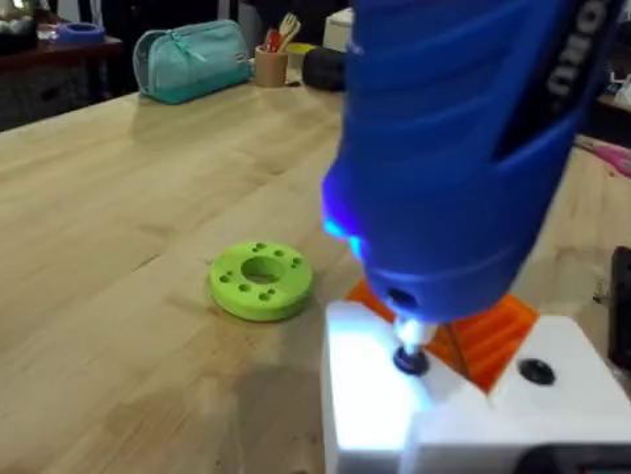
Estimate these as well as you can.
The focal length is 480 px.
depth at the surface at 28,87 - 234.6 centimeters
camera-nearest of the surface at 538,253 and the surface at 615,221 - the surface at 538,253
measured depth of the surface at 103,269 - 40.9 centimeters
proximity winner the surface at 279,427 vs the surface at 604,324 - the surface at 279,427
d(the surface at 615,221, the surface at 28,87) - 260.2 centimeters
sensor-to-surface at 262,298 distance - 38.4 centimeters
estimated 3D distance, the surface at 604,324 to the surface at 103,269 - 45.2 centimeters
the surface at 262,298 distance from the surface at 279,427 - 10.6 centimeters
